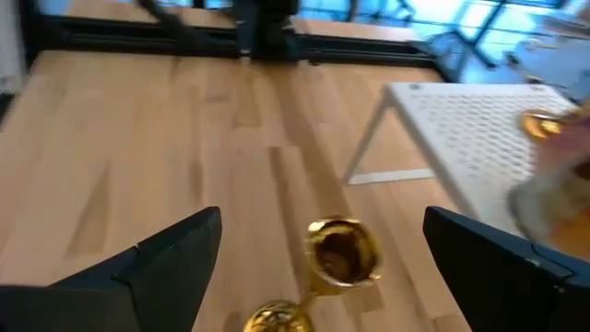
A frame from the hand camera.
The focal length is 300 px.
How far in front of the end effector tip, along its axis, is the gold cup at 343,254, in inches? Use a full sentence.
Along where the gripper points, the separation between its tips and the gold cup at 343,254 is 0.7 in.
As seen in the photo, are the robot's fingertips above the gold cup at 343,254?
Yes.
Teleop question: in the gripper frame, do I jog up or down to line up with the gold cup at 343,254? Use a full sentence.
In the gripper frame, pointing straight at the gold cup at 343,254 requires the gripper to move down.
